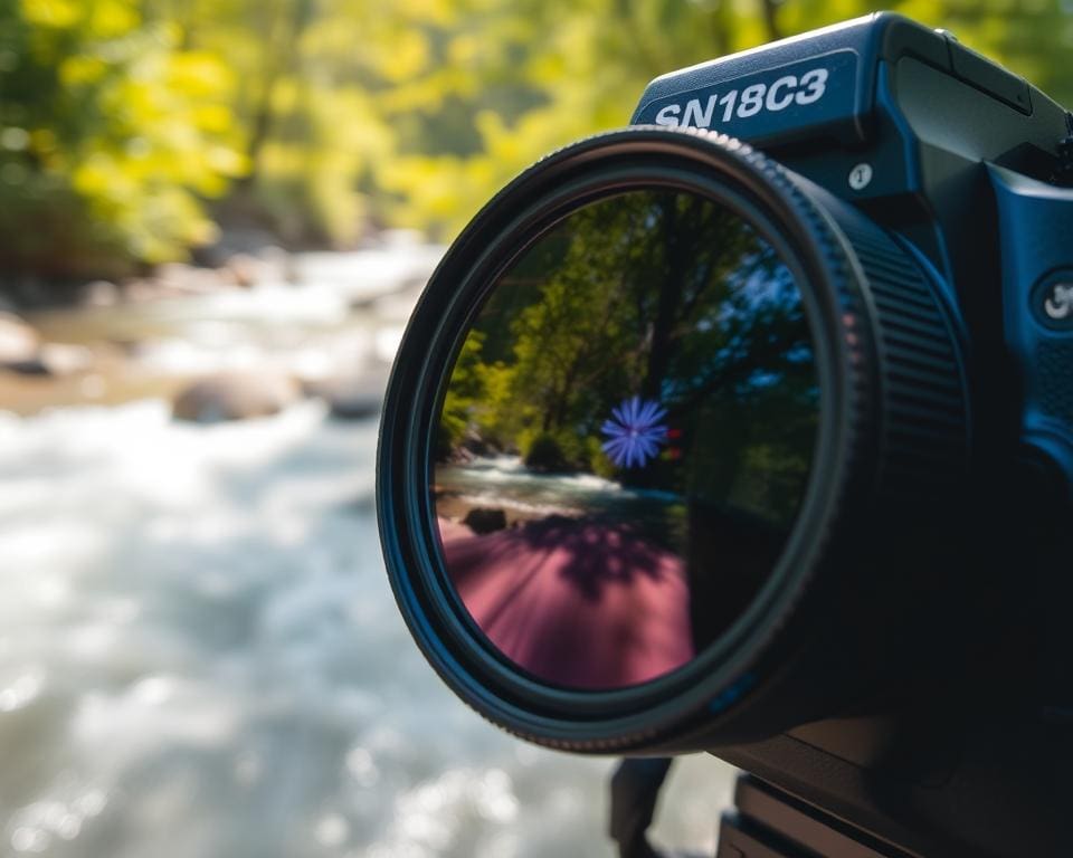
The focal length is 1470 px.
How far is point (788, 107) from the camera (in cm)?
20.9
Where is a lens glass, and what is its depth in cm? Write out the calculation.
Position in the image: (627, 438)
Edge pixels: (556, 684), (694, 197)
Apparent size = √((694 - 556)² + (684 - 197)²) = 506 px
Actual size ≈ 7.1 cm
Distance from the camera = focal length · actual size / apparent size = 1470 · 7.1 / 506 = 20.6 cm
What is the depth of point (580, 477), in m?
0.211
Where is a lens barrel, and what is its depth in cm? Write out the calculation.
Position in the image: (673, 453)
Edge pixels: (615, 752), (731, 140)
Apparent size = √((731 - 615)² + (752 - 140)²) = 623 px
Actual size ≈ 8.4 cm
Distance from the camera = focal length · actual size / apparent size = 1470 · 8.4 / 623 = 19.8 cm
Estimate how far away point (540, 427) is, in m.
0.218
